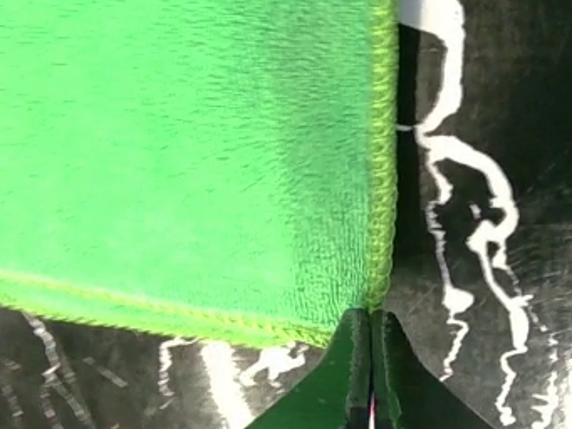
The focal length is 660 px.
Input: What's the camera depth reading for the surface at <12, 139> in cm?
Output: 16.9
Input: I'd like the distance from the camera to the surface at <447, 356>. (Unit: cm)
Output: 16.2
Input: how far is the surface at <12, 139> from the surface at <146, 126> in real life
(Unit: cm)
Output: 3.6
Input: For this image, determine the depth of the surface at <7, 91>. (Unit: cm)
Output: 16.3
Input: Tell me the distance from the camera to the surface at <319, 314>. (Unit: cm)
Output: 16.1
